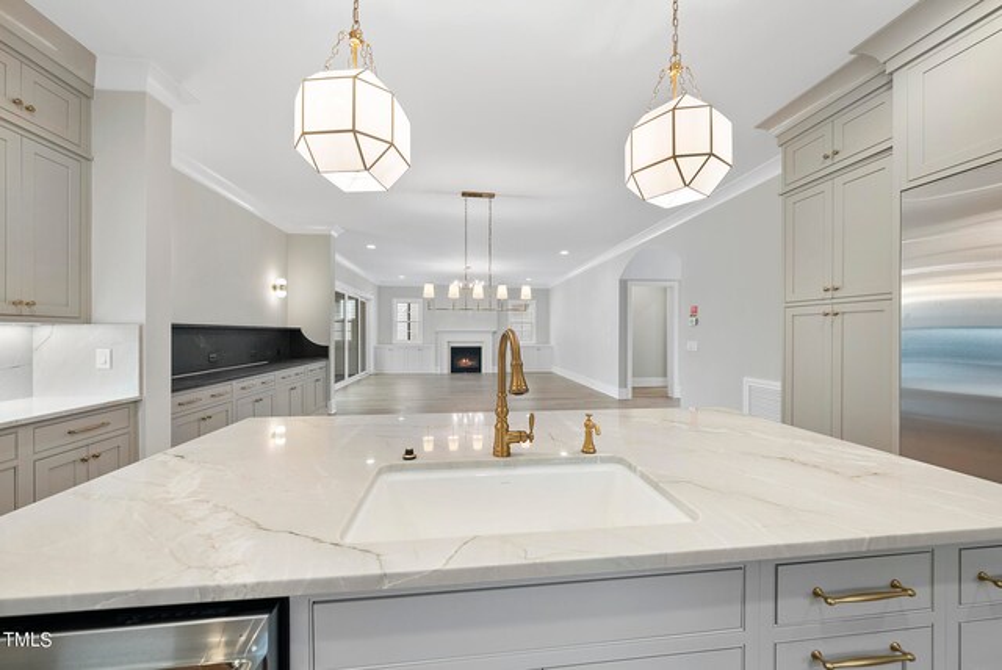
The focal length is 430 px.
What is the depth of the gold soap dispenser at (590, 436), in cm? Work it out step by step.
Edges: (592, 414), (588, 454)
Real size ~ 12.3 cm
Size in pixels = sqrt((592 - 588)**2 + (454 - 414)**2) = 40 px
Depth = focal length * real size / size in pixels = 430 * 12.3 / 40 = 132.2 cm
